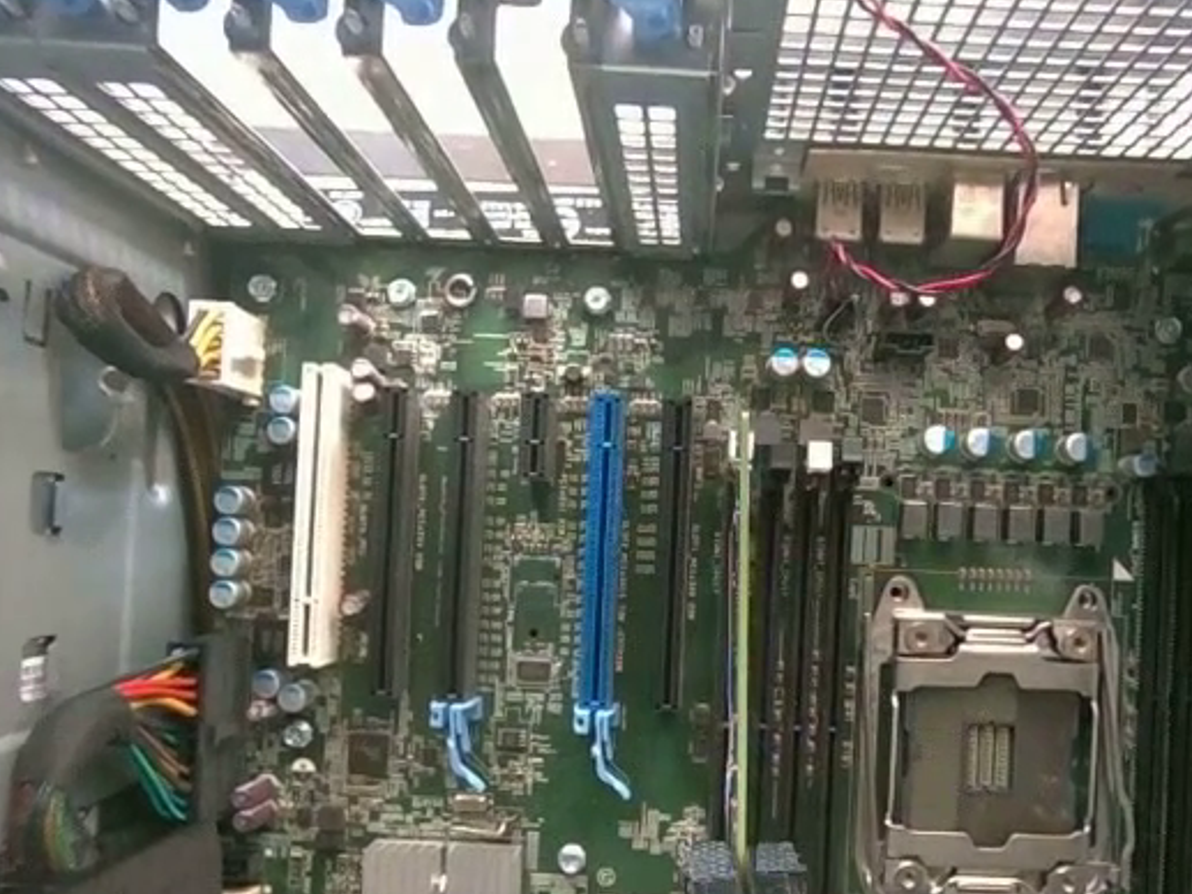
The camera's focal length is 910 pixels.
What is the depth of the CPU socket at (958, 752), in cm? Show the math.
Real size ≈ 8.0 cm
Endpoints: (856, 749), (1121, 759)
Size in pixels = √((1121 − 856)² + (759 − 749)²) = 265 px
Depth = focal length × real size / size in pixels = 910 × 8.0 / 265 = 27.5 cm
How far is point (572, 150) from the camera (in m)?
0.20
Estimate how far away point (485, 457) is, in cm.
27.0
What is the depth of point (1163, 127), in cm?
22.1
